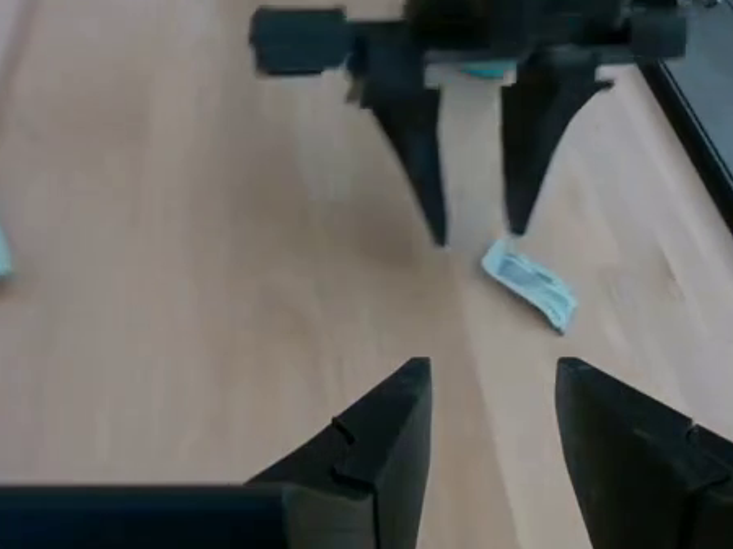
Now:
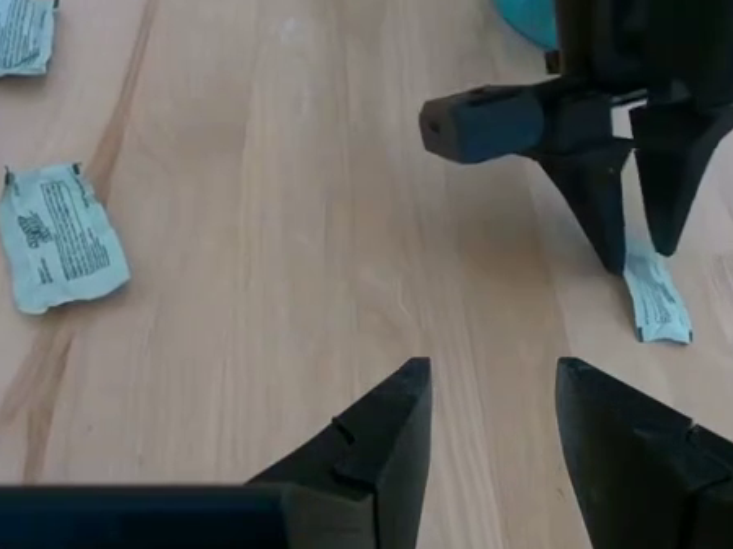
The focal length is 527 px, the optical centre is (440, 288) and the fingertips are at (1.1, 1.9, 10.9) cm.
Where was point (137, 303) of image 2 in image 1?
[18, 298]
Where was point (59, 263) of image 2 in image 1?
out of view
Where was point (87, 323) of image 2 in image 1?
out of view
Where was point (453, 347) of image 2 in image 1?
[362, 348]
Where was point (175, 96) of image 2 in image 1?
[65, 81]
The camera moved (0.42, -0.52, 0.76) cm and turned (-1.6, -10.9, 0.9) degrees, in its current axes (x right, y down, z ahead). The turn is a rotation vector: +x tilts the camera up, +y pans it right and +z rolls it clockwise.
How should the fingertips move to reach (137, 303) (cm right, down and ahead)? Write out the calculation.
Match in image 1: (18, 298)
Lens distortion: small
Without the rotation = (18, 298) rotated by (1.6, 10.9, -0.9) degrees = (162, 288)
Shift in x = 162 - 137 = 25 px
Pixels from centre = 162 - 440 = -278 px
Depth = (focal length * move right - pixels from centre * move ahead) / shift = (527 * 0.42 - (-278) * 0.76) / 25 = (221.34 - (-211.28)) / 25 = 432.62 / 25 = 17.3 cm
Right of the camera: about -10.1 cm
Down from the camera: about 0.5 cm
From the fingertips = (right, down, depth) - fingertips = (-10.1, 0.5, 17.3) - (1.1, 1.9, 10.9) = (-11.2, -1.4, 6.4) cm
Between the fingers? no
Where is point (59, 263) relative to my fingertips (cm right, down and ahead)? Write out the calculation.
Match in image 1: out of view, so can't triangulate
Estimated depth: about 17.5 cm
Right of the camera: about -12.8 cm
Down from the camera: about -0.9 cm
From the fingertips = (right, down, depth) - fingertips = (-12.8, -0.9, 17.5) - (1.1, 1.9, 10.9) = (-13.9, -2.8, 6.6) cm
Between the fingers? no
